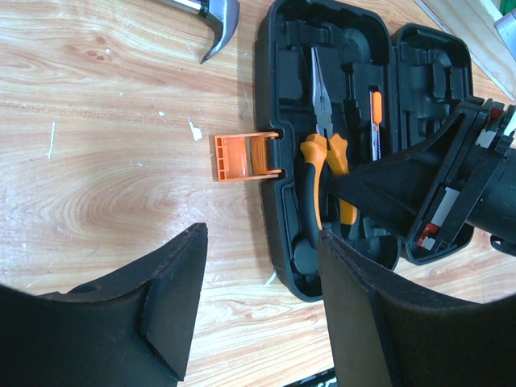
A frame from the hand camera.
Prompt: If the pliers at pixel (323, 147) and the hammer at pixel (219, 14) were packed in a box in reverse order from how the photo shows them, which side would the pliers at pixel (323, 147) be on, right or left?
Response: Left

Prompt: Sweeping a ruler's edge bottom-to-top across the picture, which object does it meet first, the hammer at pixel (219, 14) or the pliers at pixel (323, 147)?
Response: The pliers

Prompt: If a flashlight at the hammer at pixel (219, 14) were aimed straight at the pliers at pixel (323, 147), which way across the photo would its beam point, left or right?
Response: Right

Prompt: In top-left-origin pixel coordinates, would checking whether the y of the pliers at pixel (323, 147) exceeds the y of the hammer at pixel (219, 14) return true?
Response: Yes

